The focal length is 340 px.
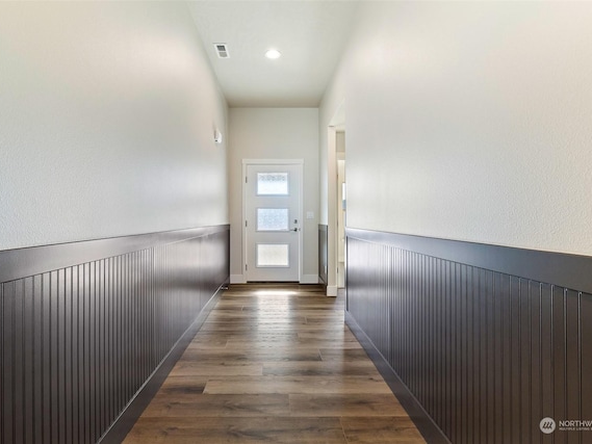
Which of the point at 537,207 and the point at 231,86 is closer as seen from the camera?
the point at 537,207

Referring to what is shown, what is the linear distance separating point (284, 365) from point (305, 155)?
3.56 meters

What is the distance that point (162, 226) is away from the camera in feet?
6.72

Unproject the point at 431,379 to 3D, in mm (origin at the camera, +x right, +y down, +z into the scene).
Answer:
(583, 680, 1485)

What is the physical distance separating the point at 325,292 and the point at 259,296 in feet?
2.98

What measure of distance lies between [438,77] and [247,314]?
2.83m

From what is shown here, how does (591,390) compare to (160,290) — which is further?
(160,290)

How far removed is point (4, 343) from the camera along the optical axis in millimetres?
830

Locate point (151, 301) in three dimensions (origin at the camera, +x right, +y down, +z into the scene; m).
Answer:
(-0.81, 0.44, 1.85)

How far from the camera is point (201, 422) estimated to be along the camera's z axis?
1.62 metres

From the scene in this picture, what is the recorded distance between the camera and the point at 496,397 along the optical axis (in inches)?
41.0

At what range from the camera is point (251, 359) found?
2363 mm

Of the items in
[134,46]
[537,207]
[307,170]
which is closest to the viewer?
[537,207]

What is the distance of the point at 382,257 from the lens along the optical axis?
2.16 meters

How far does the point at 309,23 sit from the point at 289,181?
8.42 feet

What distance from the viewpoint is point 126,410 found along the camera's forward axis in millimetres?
1507

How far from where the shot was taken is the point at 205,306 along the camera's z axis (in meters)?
3.28

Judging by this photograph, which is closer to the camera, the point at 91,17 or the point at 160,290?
the point at 91,17

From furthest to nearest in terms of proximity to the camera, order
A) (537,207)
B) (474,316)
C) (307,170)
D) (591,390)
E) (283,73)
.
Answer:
(307,170)
(283,73)
(474,316)
(537,207)
(591,390)

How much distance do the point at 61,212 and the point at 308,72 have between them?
11.2 ft

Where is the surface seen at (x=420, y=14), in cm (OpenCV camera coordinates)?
(58, -97, 159)

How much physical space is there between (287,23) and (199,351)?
9.11ft

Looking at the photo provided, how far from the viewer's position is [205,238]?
3325 mm
